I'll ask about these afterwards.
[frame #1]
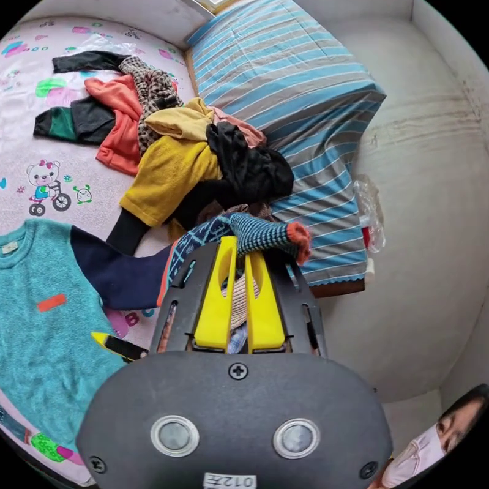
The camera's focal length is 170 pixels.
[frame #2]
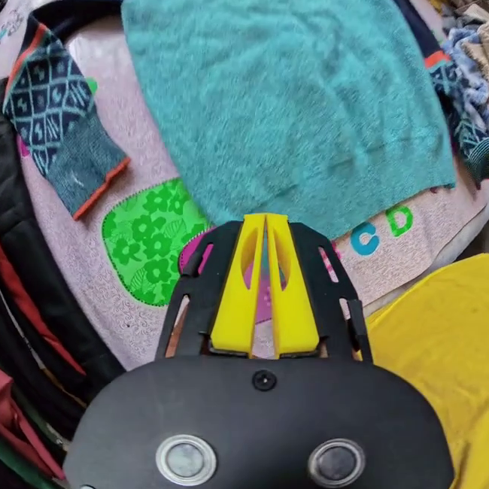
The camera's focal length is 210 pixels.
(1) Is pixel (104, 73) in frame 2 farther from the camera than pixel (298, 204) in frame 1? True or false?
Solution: false
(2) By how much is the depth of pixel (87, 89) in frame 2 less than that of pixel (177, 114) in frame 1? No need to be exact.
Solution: 26 cm
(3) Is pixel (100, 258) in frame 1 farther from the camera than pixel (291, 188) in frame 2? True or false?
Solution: true
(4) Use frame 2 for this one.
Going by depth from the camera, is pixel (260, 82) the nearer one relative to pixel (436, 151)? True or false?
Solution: true
